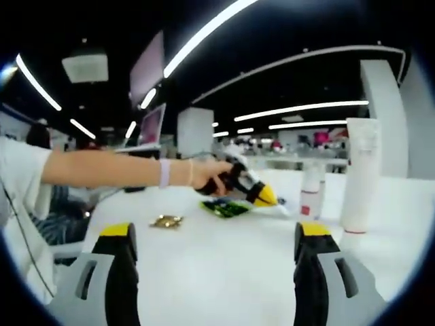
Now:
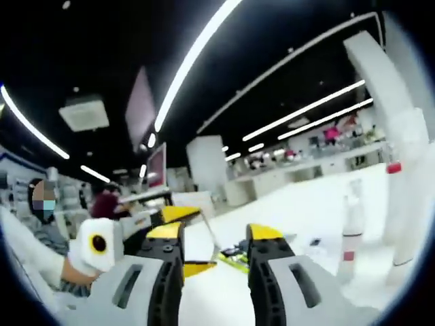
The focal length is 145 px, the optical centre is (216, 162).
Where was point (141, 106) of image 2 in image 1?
[150, 65]
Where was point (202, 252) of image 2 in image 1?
[184, 201]
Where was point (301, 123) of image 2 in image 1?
[295, 120]
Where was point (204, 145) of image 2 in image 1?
[195, 116]
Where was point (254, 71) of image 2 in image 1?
[263, 59]
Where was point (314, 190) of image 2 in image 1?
[290, 177]
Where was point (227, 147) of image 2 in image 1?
[217, 124]
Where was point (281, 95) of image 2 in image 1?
[283, 88]
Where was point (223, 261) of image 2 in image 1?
[202, 208]
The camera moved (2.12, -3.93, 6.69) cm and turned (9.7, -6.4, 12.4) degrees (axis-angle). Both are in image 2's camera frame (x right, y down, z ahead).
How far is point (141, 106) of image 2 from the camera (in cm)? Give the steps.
Same point in image 1: (150, 65)
Lens distortion: too large to triangulate
Estimated depth ≈ 70.1 cm
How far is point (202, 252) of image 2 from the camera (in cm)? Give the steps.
Same point in image 1: (184, 201)
Lens distortion: too large to triangulate
Estimated depth ≈ 32.0 cm
